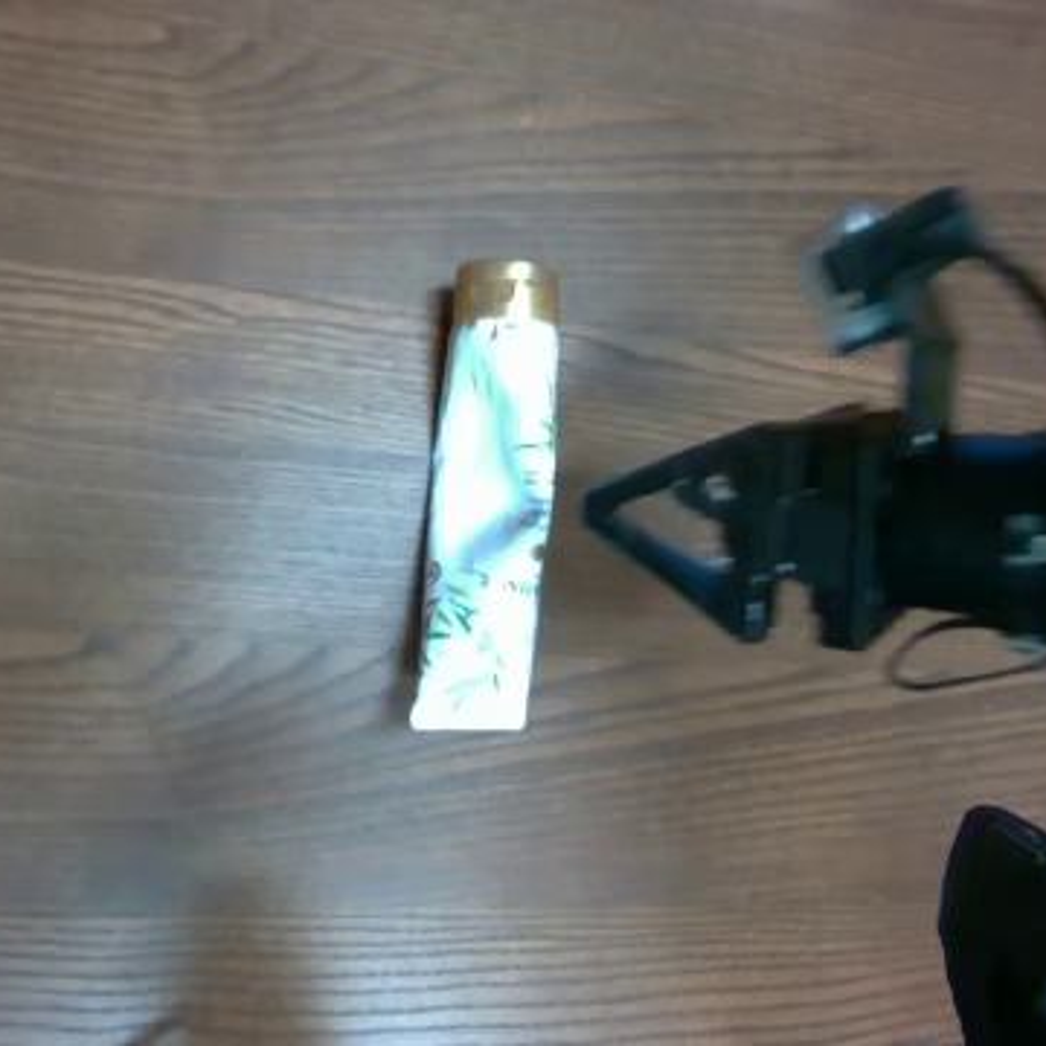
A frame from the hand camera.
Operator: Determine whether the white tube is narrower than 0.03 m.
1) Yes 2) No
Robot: 2)
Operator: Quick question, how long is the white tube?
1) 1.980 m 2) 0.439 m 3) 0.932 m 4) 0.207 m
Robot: 4)
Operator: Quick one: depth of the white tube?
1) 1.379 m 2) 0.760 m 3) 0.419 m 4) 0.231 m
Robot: 3)
